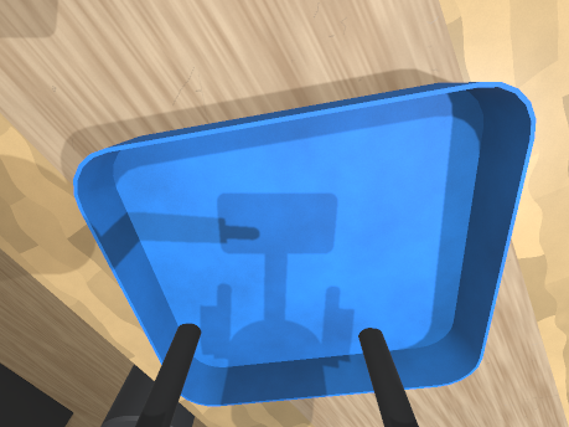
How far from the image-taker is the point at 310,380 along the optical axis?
0.736ft

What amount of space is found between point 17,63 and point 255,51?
0.425 ft

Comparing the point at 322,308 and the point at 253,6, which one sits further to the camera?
the point at 322,308

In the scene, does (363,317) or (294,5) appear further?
(363,317)

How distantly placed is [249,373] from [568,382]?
30.4cm

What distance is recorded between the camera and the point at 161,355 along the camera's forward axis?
195mm

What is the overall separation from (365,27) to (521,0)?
0.250 feet

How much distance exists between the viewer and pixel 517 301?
220mm

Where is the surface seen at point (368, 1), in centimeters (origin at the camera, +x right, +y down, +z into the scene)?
(4.1, -10.4, 14.0)

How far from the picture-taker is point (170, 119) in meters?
0.162

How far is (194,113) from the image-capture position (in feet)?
0.526

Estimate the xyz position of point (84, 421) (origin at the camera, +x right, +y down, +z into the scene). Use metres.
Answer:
(-0.997, 1.039, 1.320)

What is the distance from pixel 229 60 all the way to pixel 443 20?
0.361 ft

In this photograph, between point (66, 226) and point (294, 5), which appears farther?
point (66, 226)

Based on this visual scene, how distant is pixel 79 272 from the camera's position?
20.8 cm

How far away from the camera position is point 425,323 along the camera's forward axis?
22.5 cm

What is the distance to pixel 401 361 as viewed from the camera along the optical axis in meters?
0.228

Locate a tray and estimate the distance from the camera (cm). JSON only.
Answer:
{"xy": [317, 237], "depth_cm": 19.1}
